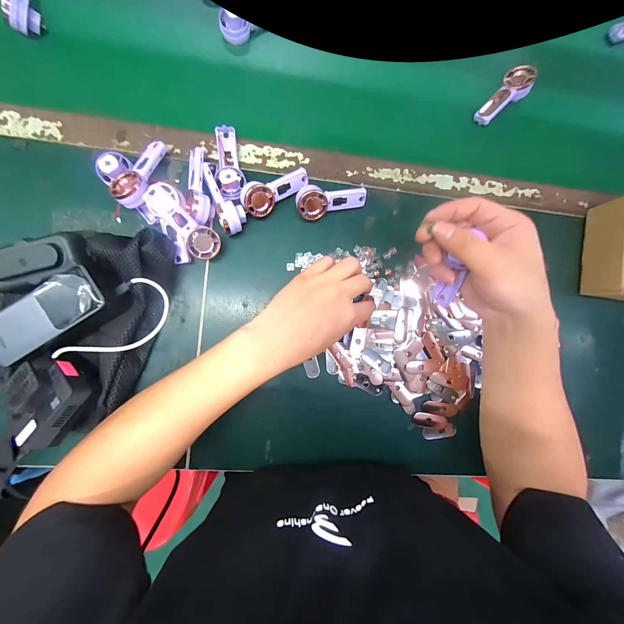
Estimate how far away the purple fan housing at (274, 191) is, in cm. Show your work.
Edges: (240, 202), (308, 183)
Real size ≈ 9.2 cm
Apparent size = √((308 - 240)² + (202 - 183)²) = 71 px
Focal length ≈ 260 px
Distance from the camera = focal length × real size / apparent size = 260 × 9.2 / 71 = 33.7 cm
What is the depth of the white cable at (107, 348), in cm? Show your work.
Edges: (54, 359), (136, 277)
Real size ≈ 13.4 cm
Apparent size = √((136 - 54)² + (359 - 277)²) = 116 px
Distance from the camera = focal length × real size / apparent size = 260 × 13.4 / 116 = 30.0 cm
